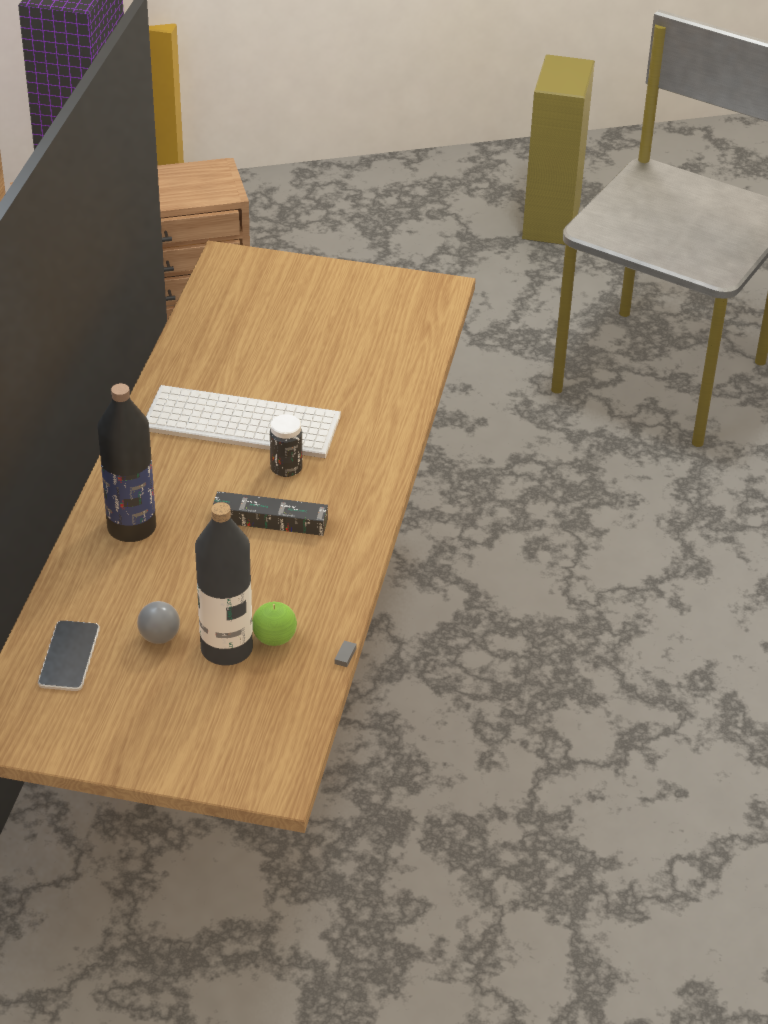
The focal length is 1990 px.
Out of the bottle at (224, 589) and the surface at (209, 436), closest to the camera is the bottle at (224, 589).
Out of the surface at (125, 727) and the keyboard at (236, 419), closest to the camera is the surface at (125, 727).
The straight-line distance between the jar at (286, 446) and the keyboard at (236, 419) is 0.19 meters.
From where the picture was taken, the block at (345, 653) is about 3.32 meters away.
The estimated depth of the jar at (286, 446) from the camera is 3.62 meters.
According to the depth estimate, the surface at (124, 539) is 3.53 meters from the camera.
